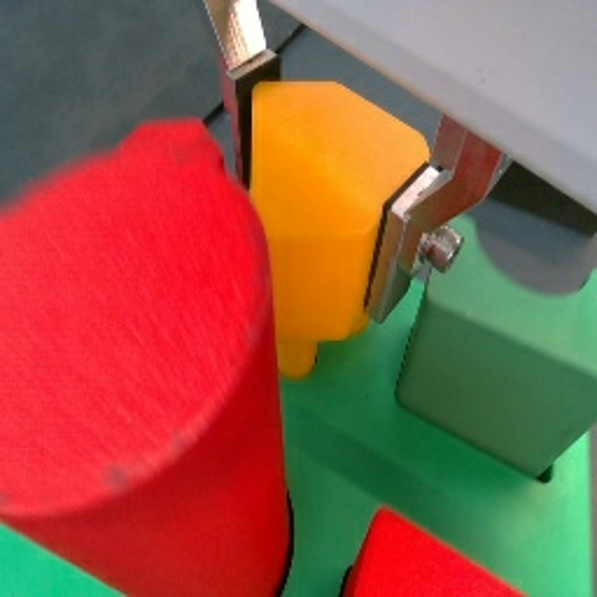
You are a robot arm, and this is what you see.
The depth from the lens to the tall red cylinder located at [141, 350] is four centimetres.
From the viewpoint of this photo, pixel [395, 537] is eight centimetres away.
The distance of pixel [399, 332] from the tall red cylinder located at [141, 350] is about fourteen centimetres.
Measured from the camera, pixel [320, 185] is eleven centimetres away.
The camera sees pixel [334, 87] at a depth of fourteen centimetres.
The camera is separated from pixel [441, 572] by eight centimetres.
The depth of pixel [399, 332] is seventeen centimetres.
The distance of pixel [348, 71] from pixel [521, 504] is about thirty-six centimetres.
